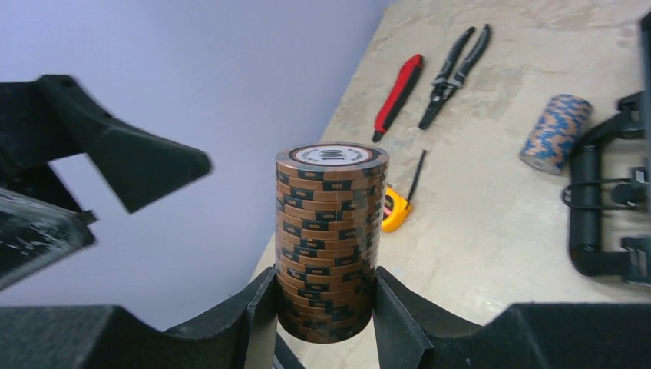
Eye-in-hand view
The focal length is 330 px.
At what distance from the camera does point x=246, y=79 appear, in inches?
Around 25.4 in.
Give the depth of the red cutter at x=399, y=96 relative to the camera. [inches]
Around 21.6 in.
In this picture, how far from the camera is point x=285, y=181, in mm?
Around 108 mm.
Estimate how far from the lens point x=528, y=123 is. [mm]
Around 375 mm.
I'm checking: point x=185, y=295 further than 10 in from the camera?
Yes.
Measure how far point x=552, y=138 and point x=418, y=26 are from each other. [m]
Around 0.412 m.
